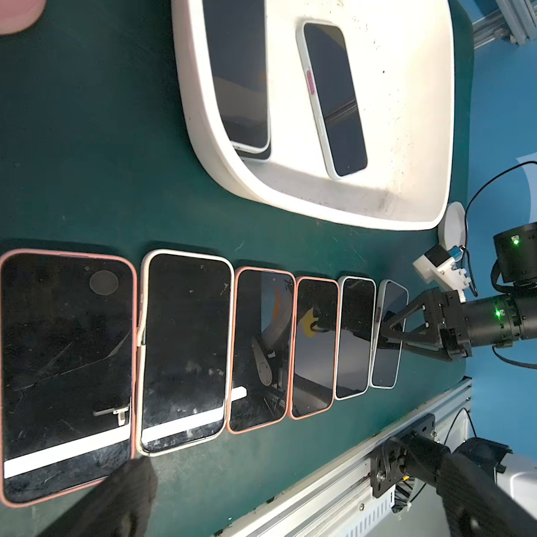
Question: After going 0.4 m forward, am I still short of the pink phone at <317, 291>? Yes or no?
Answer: No

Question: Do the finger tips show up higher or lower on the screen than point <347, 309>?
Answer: Lower

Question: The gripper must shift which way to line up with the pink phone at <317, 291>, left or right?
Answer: Right

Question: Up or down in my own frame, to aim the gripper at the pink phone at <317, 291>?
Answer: Down

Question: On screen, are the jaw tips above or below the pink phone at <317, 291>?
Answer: Below

